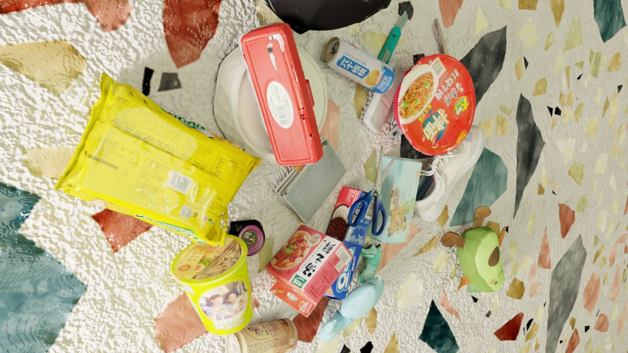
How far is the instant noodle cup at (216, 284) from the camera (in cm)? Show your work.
Edges: (226, 234), (225, 335)
Actual size ≈ 15.1 cm
Size in pixels = √((226 - 225)² + (335 - 234)²) = 101 px
Focal length ≈ 450 px
Depth = focal length · actual size / size in pixels = 450 · 15.1 / 101 = 67.3 cm
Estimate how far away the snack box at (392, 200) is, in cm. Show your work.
Edges: (407, 159), (386, 242)
Actual size ≈ 17.6 cm
Size in pixels = √((407 - 386)² + (242 - 159)²) = 86 px
Depth = focal length · actual size / size in pixels = 450 · 17.6 / 86 = 92.1 cm
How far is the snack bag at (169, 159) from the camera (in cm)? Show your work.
Edges: (84, 131), (234, 197)
Actual size ≈ 22.1 cm
Size in pixels = √((234 - 84)² + (197 - 131)²) = 164 px
Depth = focal length · actual size / size in pixels = 450 · 22.1 / 164 = 60.6 cm
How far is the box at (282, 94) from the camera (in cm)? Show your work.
Edges: (263, 26), (305, 165)
Actual size ≈ 21.4 cm
Size in pixels = √((305 - 263)² + (165 - 26)²) = 145 px
Depth = focal length · actual size / size in pixels = 450 · 21.4 / 145 = 66.4 cm
